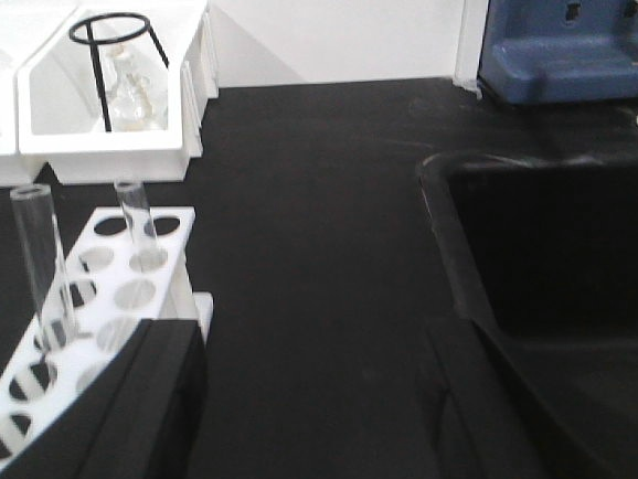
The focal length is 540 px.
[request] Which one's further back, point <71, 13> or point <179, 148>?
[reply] Point <71, 13>
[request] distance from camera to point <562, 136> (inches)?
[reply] ~23.5 inches
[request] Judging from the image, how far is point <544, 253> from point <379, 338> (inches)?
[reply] ~12.4 inches
